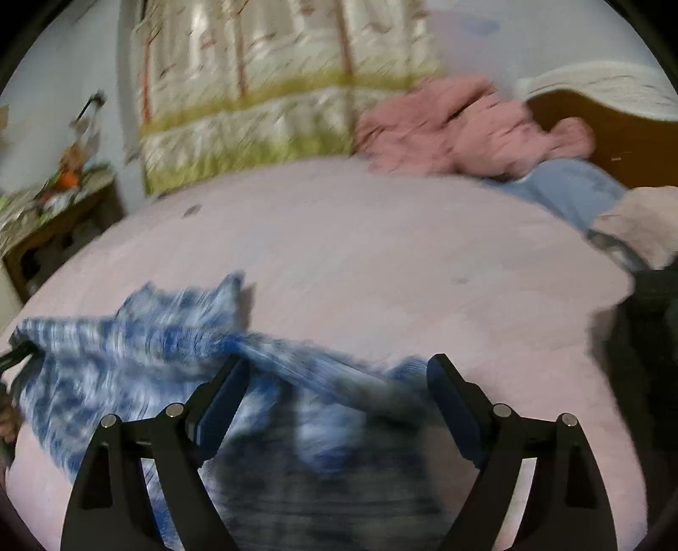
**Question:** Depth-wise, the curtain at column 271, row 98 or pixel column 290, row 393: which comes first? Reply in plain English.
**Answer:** Depth-wise, of the curtain at column 271, row 98 and pixel column 290, row 393, the nearer is pixel column 290, row 393.

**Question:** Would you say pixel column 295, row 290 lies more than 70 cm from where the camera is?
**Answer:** nope

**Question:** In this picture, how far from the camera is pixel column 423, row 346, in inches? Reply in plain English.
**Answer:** Looking through the camera, pixel column 423, row 346 is about 8.1 in away.

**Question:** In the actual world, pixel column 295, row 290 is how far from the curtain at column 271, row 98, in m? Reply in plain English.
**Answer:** Straight-line distance, pixel column 295, row 290 to the curtain at column 271, row 98: 1.084 m.

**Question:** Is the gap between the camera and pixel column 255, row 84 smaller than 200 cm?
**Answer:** yep

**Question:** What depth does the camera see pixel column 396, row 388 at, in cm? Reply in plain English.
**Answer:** The camera is separated from pixel column 396, row 388 by 14.5 cm.

